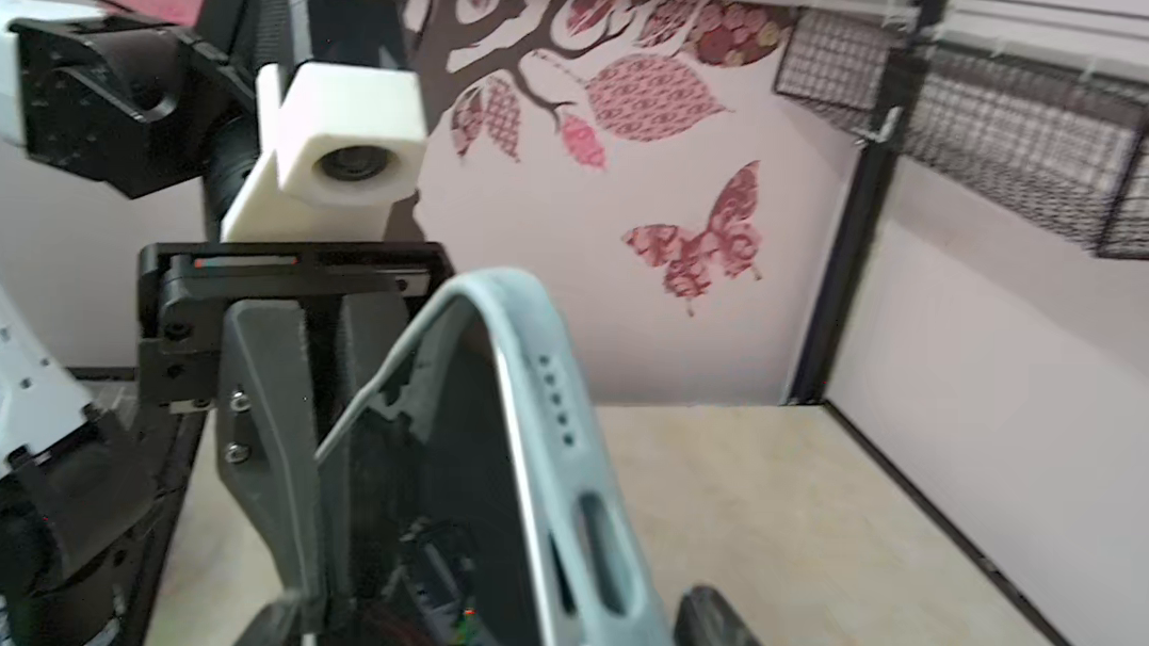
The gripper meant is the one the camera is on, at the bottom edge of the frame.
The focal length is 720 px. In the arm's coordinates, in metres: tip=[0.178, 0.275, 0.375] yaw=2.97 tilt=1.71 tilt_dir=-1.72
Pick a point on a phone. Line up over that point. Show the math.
Phone: pixel (506, 562)
Where the gripper would land: (479, 630)
Gap right in the image ≈ 0.001 m
Gap up in the image ≈ -0.003 m
Image right, in the arm's axes = (cos(yaw), sin(yaw)) = (cos(2.97), sin(2.97)) = (-0.985, 0.171)
Image up, in the arm's axes = (-sin(yaw), cos(yaw)) = (-0.171, -0.985)
Move = gap right * image right + gap up * image up = 0.001 * (-0.985, 0.171) + (-0.003) * (-0.171, -0.985) = (0.000, 0.003) m
Goal = tip + move = (0.178, 0.275) + (0.000, 0.003) = (0.178, 0.278) m
Distance to move = sqrt(0.000^2 + 0.003^2) = 0.003 m
Already lined up (within 0.02 m)? 0.003 < 0.02, so yes
